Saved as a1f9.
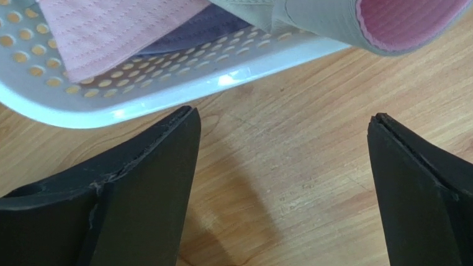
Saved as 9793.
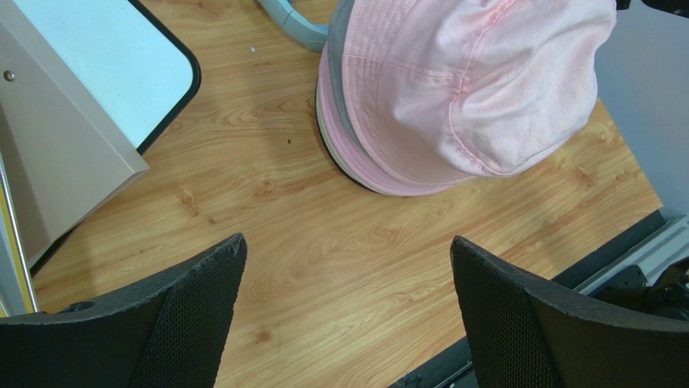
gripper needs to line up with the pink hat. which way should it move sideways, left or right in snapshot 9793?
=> Right
